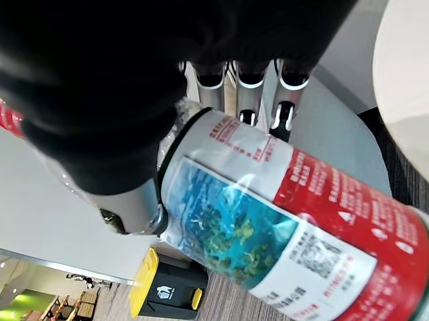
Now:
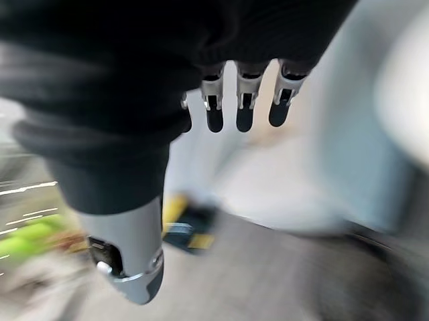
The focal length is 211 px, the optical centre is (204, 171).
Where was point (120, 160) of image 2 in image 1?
on the gripper
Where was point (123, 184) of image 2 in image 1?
on the gripper
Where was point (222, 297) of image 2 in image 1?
out of view
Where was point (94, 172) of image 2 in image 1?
on the gripper
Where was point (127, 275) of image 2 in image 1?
on the gripper
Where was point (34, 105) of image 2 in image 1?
on the gripper
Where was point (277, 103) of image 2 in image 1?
on the gripper
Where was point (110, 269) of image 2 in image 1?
on the gripper
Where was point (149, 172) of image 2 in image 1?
on the gripper
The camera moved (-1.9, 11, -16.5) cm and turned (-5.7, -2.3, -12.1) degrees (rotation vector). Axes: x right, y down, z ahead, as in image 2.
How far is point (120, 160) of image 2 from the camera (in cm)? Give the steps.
Same point in image 1: it moves with the camera, so can't triangulate
Depth by eye: about 6.0 cm
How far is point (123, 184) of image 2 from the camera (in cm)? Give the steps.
Same point in image 1: it moves with the camera, so can't triangulate
Depth by eye: about 6.5 cm
